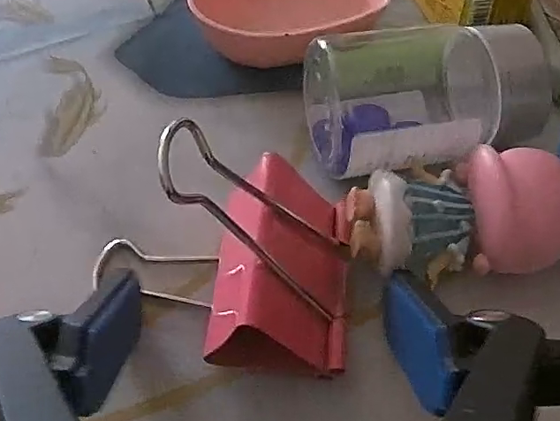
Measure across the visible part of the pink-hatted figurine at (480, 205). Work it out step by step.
Actual size ≈ 3.2 cm
Edge pixels: (472, 150), (491, 272)
Size in the image = √((491 - 472)² + (272 - 150)²) = 123 px
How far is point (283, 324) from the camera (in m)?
0.14
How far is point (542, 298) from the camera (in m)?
0.17
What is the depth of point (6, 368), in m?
0.08
